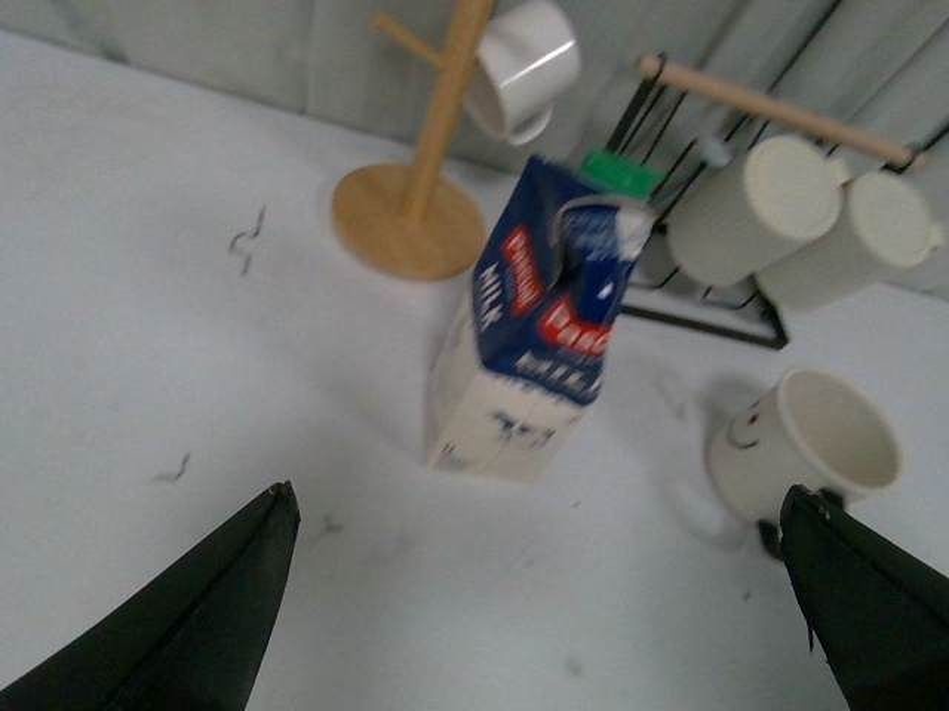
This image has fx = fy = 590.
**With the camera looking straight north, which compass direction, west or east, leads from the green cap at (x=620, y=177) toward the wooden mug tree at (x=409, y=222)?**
west

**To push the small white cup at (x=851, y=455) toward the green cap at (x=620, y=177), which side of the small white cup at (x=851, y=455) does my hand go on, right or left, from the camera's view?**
right

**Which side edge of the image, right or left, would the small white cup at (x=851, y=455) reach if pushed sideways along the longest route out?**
left

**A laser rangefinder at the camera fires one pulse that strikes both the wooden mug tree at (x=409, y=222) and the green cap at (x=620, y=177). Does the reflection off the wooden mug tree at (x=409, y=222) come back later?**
yes

